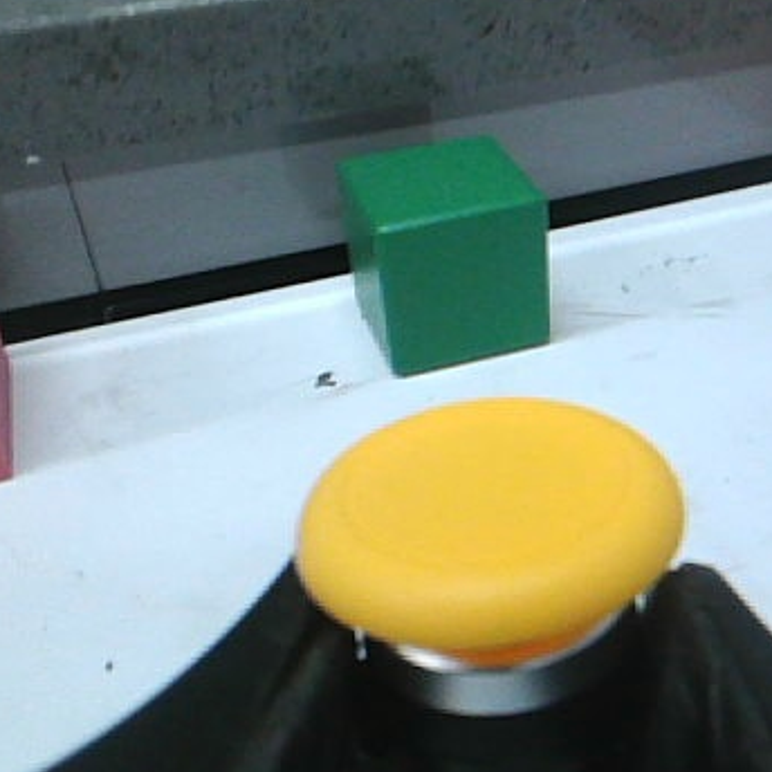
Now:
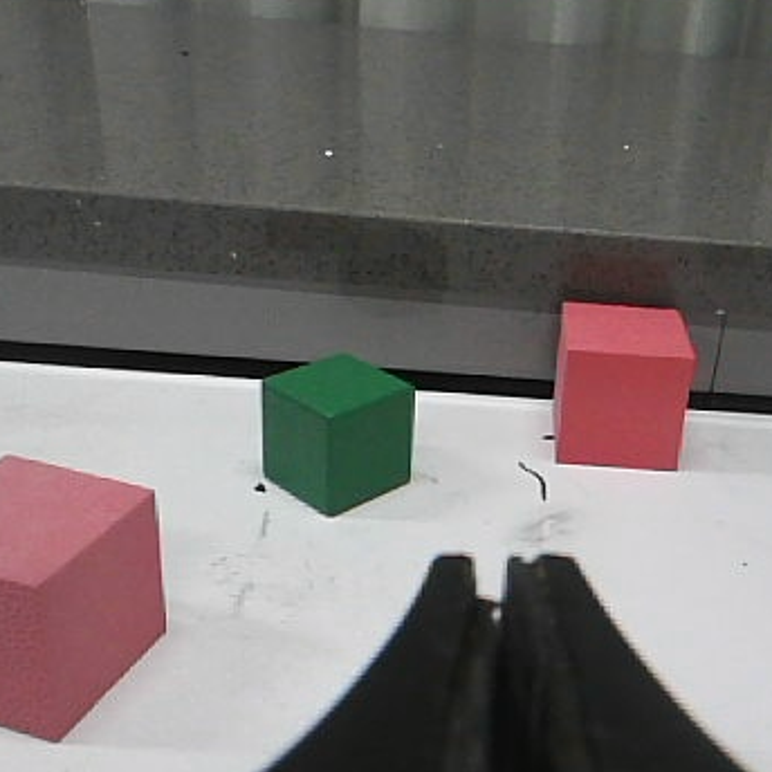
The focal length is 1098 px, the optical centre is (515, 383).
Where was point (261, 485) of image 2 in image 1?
out of view
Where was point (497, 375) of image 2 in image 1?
out of view
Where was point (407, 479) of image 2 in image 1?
out of view
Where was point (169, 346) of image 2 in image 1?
out of view
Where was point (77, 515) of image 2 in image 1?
out of view
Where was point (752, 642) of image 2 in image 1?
out of view
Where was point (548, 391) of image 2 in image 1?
out of view
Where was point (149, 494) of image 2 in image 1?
out of view
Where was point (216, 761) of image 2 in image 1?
out of view
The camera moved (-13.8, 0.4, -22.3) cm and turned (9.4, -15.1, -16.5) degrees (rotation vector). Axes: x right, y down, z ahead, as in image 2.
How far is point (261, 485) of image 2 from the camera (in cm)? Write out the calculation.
In image 1: out of view, so can't triangulate
Depth by eye ≈ 48.8 cm
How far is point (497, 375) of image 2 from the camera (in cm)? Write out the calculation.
In image 1: out of view, so can't triangulate
Depth by eye ≈ 59.2 cm
